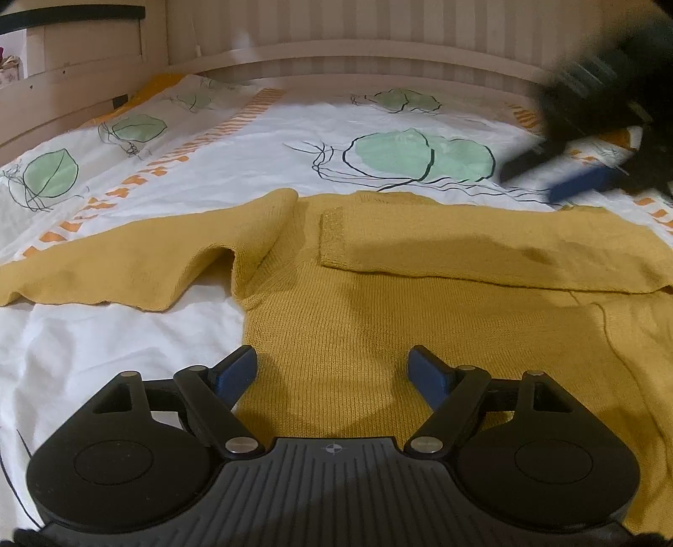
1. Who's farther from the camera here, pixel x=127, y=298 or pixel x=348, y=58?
Pixel x=348, y=58 is further.
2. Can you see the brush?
No
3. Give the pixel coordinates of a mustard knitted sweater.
x=337, y=337
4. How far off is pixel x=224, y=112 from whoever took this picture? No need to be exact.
About 721 mm.
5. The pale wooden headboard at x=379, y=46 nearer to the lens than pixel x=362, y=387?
No
